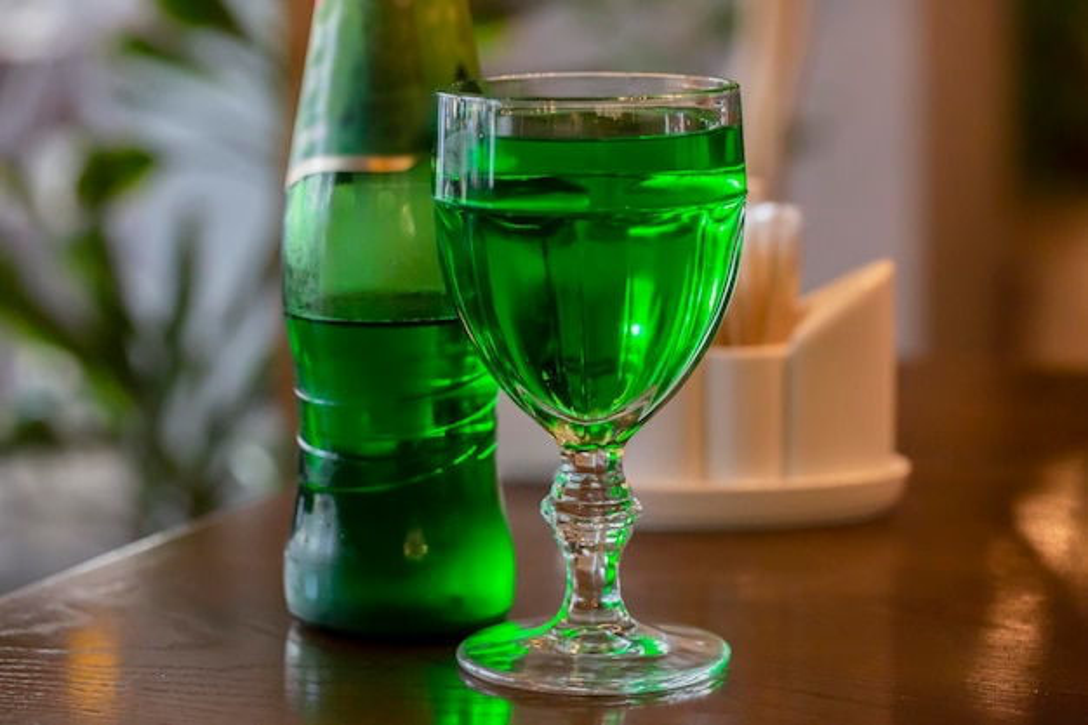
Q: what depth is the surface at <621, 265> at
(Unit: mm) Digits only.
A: 695
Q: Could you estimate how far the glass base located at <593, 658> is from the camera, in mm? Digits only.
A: 725
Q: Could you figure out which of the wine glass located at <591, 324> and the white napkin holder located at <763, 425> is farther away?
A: white napkin holder
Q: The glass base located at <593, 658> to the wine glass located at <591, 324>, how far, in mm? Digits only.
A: 94
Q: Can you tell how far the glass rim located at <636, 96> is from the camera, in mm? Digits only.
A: 695
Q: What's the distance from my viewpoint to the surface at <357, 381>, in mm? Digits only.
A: 766
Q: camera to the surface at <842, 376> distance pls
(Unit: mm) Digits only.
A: 942
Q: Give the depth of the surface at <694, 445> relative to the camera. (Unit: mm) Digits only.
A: 931
